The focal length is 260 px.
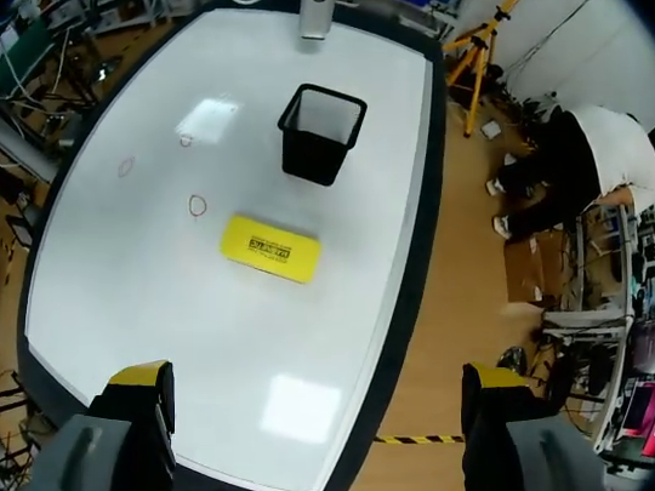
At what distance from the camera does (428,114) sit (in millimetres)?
395

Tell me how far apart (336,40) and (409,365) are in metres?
1.253

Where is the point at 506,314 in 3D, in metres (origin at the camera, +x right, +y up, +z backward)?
(1.072, -0.396, -1.213)

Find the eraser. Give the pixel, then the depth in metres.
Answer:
(271,247), 0.273 metres

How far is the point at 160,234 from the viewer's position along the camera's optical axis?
0.919ft

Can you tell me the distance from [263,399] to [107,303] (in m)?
0.250

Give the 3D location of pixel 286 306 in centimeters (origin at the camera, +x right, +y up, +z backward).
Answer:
(-4.7, -7.0, -28.8)

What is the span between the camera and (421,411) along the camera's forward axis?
1029mm

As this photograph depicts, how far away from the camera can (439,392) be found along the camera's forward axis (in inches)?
41.83

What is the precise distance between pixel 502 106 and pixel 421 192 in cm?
227.8

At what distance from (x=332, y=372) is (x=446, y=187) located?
1.321 metres

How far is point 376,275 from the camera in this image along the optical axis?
313 mm

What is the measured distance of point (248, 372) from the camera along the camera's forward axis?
264 mm

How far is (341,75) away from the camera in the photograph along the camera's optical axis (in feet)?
1.258

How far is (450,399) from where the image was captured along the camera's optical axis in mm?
1061

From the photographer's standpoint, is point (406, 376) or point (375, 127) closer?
point (375, 127)

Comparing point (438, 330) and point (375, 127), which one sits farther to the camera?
point (438, 330)

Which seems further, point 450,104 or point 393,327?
point 450,104

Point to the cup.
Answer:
[322,133]
